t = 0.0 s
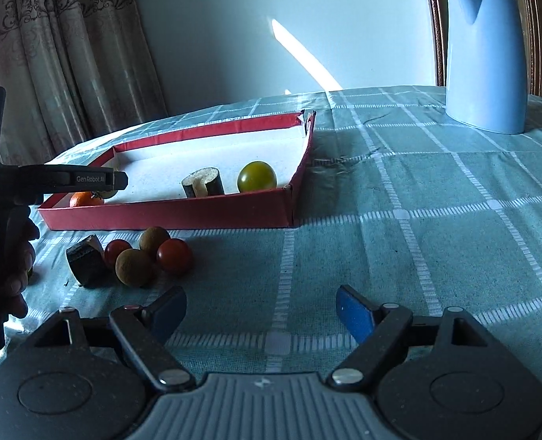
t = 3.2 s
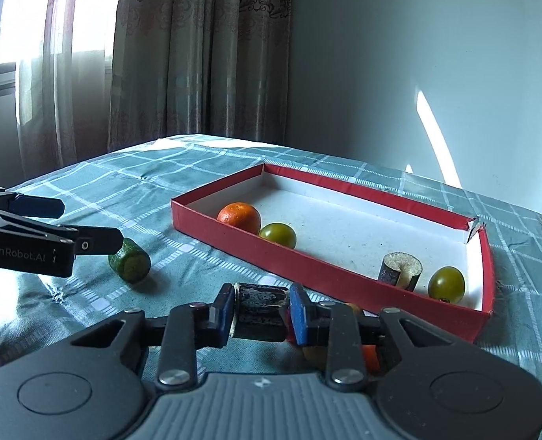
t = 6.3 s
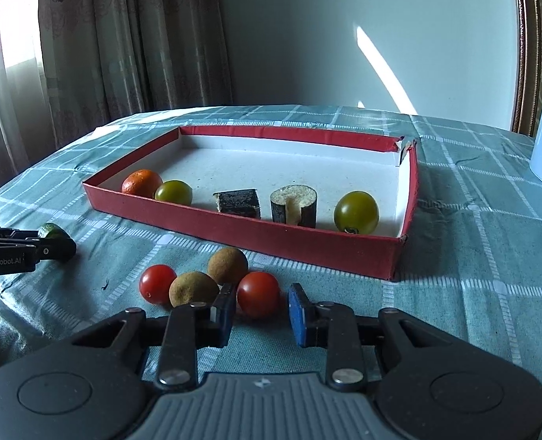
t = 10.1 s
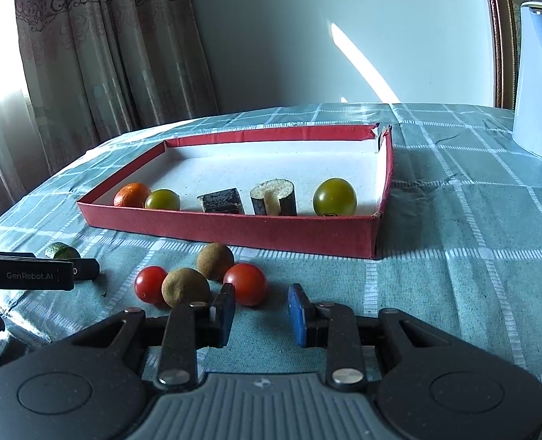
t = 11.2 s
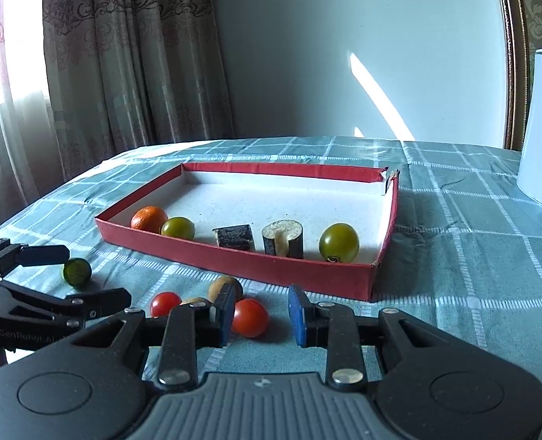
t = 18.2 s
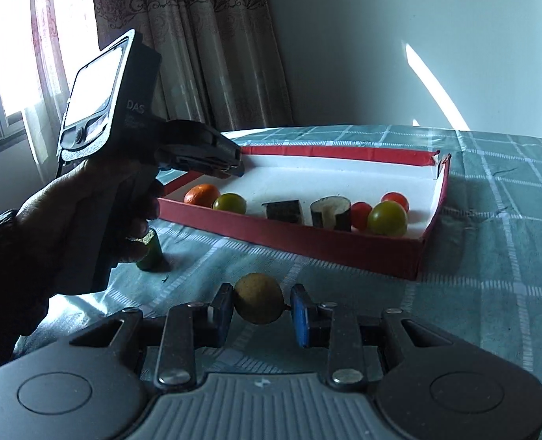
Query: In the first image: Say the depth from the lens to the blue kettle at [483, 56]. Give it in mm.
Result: 285 millimetres.
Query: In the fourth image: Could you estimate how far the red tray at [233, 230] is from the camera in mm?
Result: 215 millimetres.
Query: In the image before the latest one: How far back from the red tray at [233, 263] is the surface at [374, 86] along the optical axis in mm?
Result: 740 millimetres.
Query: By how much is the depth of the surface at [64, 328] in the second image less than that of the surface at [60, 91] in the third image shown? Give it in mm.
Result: 556 millimetres.
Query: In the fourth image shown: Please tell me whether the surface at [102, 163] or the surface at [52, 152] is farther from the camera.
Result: The surface at [52, 152].
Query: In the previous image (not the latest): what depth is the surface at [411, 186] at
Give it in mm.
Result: 373 millimetres.
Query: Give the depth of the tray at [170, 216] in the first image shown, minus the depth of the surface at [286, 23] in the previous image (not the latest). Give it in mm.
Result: -792 millimetres.
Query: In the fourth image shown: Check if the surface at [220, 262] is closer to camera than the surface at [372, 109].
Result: Yes.
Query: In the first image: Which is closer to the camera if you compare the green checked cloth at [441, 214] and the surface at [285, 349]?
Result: The surface at [285, 349].
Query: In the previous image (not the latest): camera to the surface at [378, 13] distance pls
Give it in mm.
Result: 821 millimetres.
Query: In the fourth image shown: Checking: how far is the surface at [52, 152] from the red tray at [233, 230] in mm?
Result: 912 millimetres.
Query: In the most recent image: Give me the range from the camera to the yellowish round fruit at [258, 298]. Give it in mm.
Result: 126 millimetres.
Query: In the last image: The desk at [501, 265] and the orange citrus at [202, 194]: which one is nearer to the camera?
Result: The desk.
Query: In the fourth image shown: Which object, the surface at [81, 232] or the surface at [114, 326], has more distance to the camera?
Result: The surface at [81, 232].
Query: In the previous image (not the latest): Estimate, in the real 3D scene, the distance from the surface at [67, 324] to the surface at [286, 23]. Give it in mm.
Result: 1269 millimetres.
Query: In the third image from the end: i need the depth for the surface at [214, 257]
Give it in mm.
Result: 190 millimetres.
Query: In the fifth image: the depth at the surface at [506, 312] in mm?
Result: 166 millimetres.
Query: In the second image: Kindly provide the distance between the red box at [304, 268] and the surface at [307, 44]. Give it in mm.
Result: 1284 millimetres.
